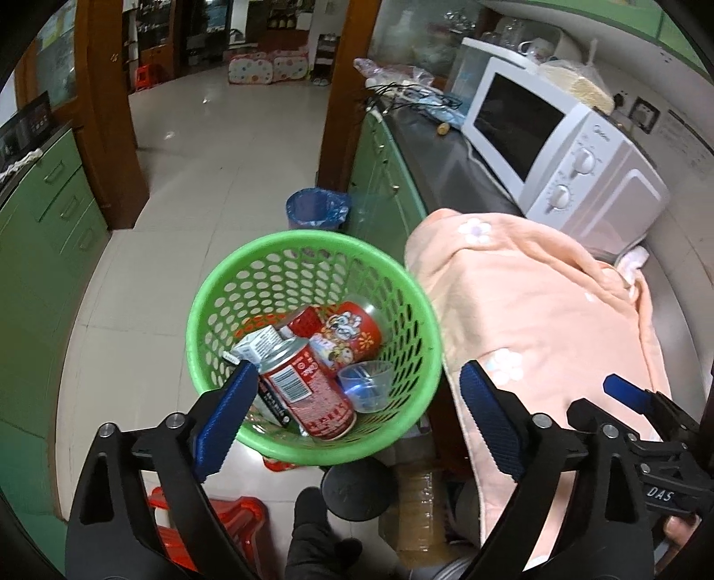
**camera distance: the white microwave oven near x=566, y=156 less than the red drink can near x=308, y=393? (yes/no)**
No.

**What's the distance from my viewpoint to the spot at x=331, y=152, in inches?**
41.0 in.

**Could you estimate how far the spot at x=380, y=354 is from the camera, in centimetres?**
39.3 cm.

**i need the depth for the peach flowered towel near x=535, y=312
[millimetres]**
295 mm.

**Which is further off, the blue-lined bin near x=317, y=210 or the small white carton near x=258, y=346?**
The blue-lined bin.

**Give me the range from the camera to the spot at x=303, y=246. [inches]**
13.7 in.

